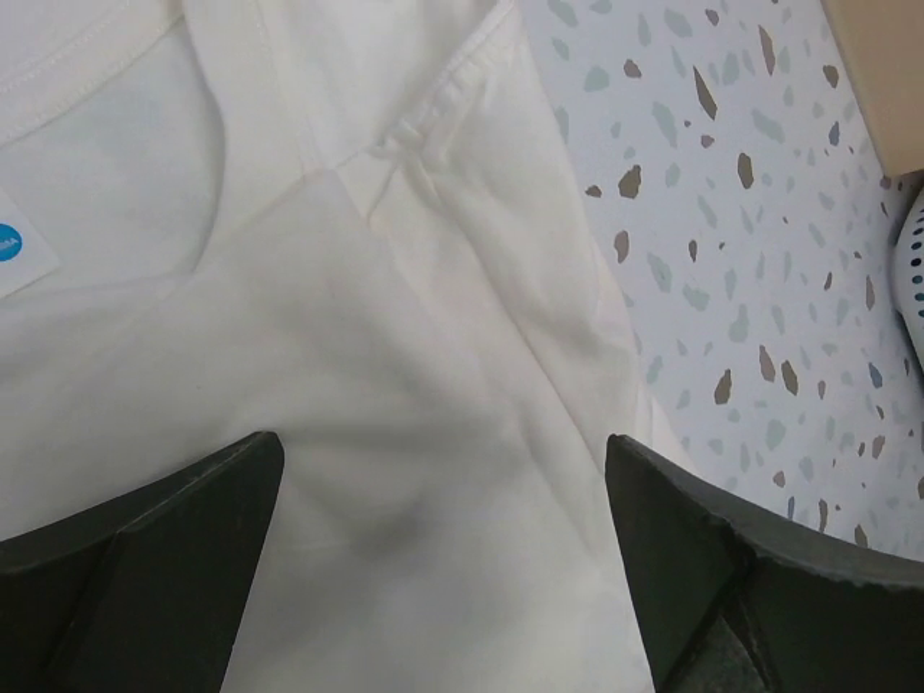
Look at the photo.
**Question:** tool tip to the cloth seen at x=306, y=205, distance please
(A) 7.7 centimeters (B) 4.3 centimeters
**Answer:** (A)

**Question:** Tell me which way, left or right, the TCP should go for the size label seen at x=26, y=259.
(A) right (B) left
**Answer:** (B)

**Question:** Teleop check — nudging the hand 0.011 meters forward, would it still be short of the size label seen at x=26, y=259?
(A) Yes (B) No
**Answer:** (A)

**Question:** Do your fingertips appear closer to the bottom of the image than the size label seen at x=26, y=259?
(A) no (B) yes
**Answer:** (B)

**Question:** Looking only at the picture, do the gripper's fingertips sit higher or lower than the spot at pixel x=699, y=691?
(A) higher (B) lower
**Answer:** (A)

